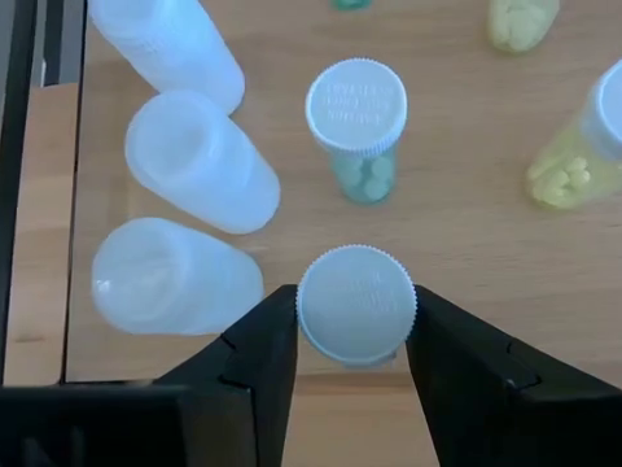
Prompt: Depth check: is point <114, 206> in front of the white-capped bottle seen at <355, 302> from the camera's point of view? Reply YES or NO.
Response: NO.

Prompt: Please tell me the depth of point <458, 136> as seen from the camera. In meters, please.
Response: 0.165 m.

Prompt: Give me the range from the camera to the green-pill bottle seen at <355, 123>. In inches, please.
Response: 4.3 in.

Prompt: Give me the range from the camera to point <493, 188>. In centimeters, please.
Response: 15.9 cm.

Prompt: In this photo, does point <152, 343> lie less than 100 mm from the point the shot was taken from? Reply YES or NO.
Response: NO.

